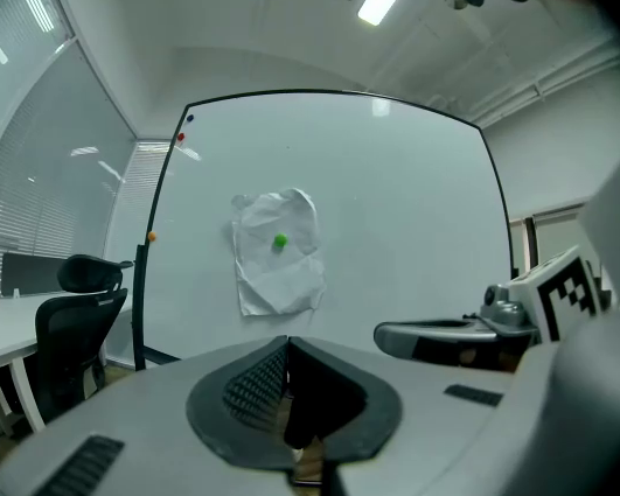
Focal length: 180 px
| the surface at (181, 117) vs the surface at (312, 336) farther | The surface at (181, 117). |
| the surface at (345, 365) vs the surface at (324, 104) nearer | The surface at (345, 365). |
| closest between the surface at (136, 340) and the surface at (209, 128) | The surface at (136, 340). |
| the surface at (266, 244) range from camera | 408 millimeters. |
